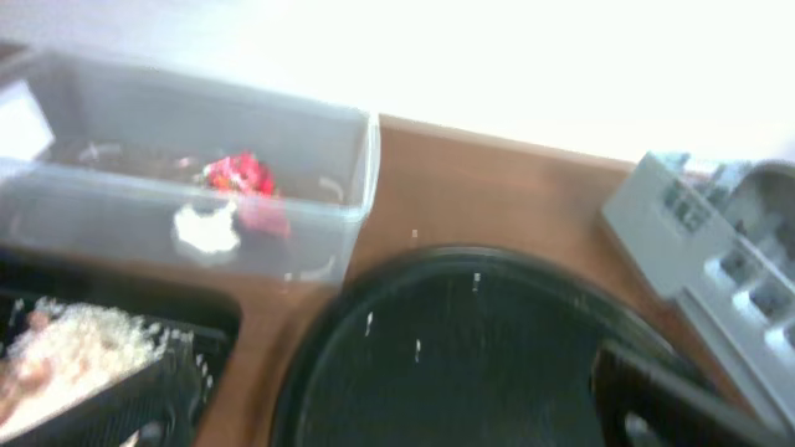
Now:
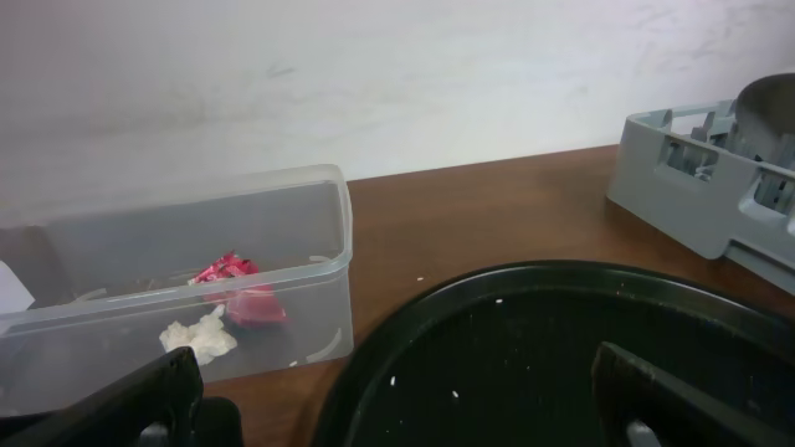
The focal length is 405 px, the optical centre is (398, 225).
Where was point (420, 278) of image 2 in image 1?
[415, 232]
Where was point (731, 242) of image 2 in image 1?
[683, 289]
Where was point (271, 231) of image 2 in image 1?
[292, 144]
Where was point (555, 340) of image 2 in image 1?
[513, 326]
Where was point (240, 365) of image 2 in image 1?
[241, 262]
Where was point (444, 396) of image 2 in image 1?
[409, 341]
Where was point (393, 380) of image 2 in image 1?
[370, 316]
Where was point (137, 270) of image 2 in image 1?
[155, 138]
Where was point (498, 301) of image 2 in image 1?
[476, 275]
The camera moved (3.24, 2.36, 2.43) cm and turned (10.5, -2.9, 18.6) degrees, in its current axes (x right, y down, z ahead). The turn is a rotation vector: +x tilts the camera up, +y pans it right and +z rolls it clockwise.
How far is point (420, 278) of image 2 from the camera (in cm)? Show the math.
In image 1: (415, 232)
Lens distortion: small
With the camera's turn undone = (415, 232) rotated by (-10.5, 2.9, -18.6) degrees = (449, 297)
Parallax in x = 449 - 420 = 29 px
Pixels from centre = 449 - 398 = 51 px
Depth = (focal length * move right - pixels from centre * move ahead) / parallax = (405 * 3.24 - 51 * 2.43) / 29 = (1312.2 - 123.93) / 29 = 1188.27 / 29 = 41.0 cm
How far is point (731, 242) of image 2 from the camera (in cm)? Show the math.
In image 1: (683, 289)
Lens distortion: small
With the camera's turn undone = (683, 289) rotated by (-10.5, 2.9, -18.6) degrees = (741, 265)
Parallax in y = 265 - 242 = 23 px
Pixels from centre = 265 - 225 = 40 px
Depth = (focal length * move down - pixels from centre * move ahead) / parallax = (405 * 2.36 - 40 * 2.43) / 23 = (955.8 - 97.2) / 23 = 858.6 / 23 = 37.3 cm
